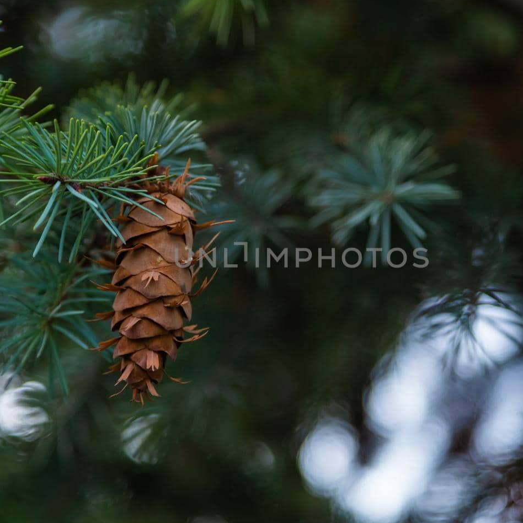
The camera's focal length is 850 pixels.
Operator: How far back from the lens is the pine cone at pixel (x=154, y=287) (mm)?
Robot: 247mm
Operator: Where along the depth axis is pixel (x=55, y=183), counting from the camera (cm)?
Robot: 23.4cm
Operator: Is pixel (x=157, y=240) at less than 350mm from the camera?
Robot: Yes
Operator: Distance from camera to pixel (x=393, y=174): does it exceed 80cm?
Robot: No
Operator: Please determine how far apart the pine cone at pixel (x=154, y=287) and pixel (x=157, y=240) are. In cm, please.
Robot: 1.4cm
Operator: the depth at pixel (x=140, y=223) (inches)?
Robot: 9.8in
